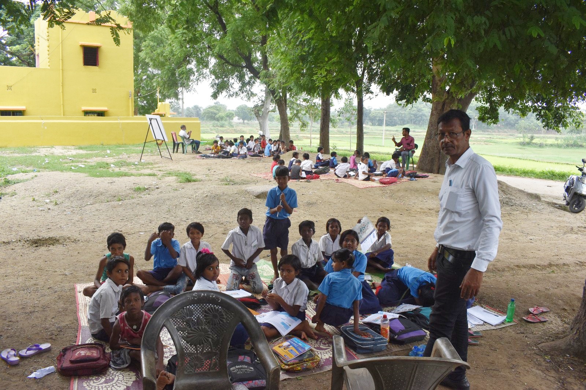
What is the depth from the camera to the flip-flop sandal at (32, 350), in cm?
364.6
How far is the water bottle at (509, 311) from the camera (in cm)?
464.5
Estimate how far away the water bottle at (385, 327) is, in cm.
406.6
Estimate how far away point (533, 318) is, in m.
4.727
